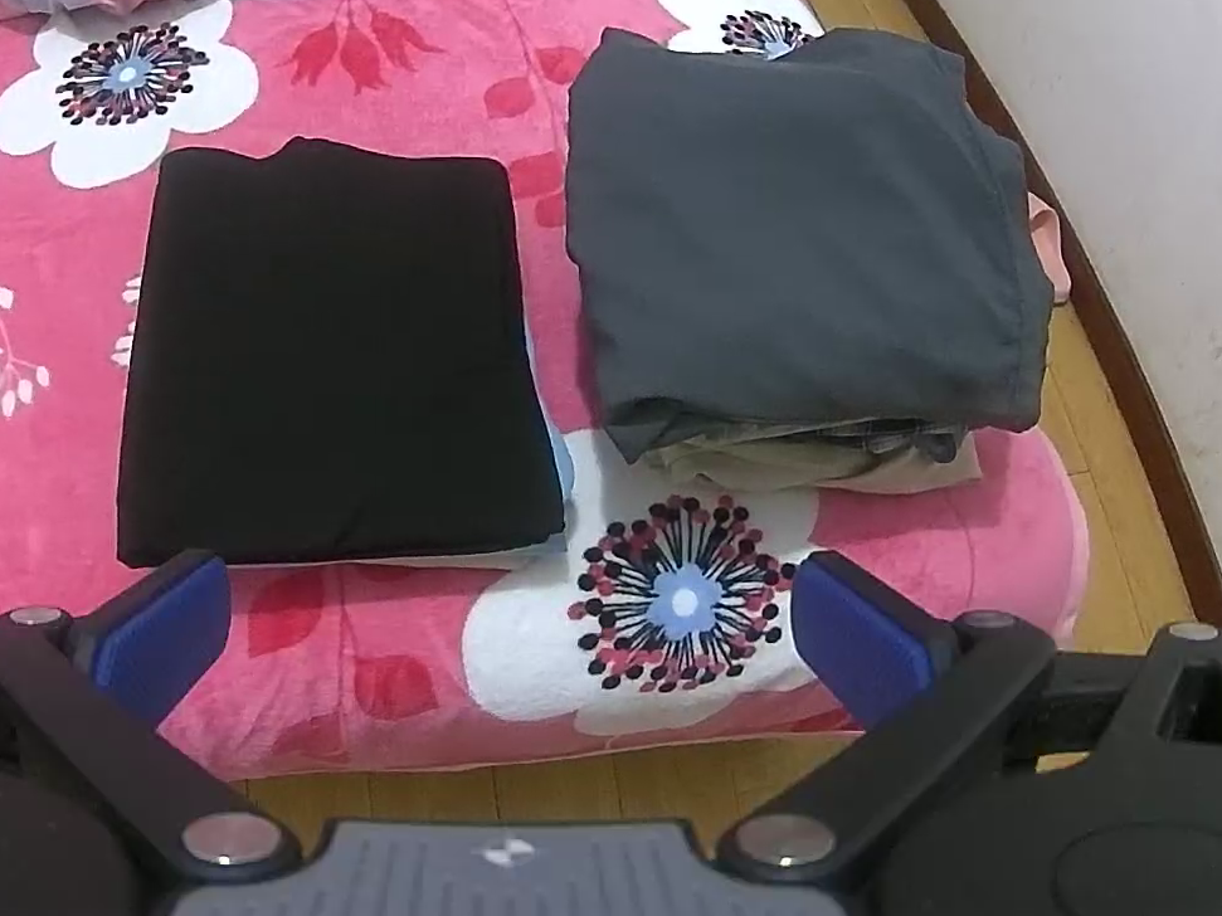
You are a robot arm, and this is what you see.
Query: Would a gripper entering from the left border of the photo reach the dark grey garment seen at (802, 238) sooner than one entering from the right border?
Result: no
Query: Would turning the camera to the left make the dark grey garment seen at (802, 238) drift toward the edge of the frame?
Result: yes
